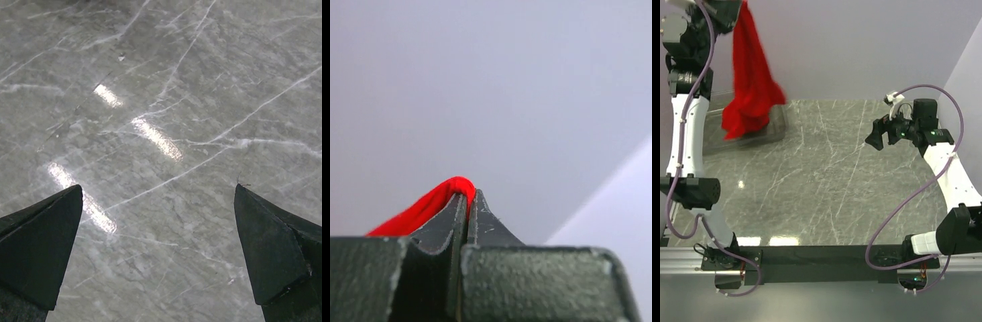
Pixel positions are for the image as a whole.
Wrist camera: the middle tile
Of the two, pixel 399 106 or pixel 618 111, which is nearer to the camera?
pixel 399 106

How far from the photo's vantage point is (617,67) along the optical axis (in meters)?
0.600

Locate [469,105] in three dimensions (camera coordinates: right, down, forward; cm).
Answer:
(-4.2, -10.5, 49.8)

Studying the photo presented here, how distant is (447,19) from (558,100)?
296 millimetres

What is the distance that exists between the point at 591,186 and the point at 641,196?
0.143 meters

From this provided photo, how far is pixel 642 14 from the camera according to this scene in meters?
0.536

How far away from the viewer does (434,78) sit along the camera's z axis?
446 millimetres

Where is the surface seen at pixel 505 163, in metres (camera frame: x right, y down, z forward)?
(0.034, 0.006, 0.628)

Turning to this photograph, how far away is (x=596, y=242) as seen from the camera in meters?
0.874

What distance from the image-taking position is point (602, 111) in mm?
667

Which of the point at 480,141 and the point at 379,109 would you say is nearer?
the point at 379,109

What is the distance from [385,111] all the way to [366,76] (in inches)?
2.46

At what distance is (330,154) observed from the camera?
0.439 meters

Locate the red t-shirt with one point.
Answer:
[426,204]

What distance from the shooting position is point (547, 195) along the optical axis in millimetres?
789

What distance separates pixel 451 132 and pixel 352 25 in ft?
0.774

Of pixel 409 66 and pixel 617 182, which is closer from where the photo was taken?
pixel 409 66

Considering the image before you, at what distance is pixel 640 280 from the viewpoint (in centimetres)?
77.2
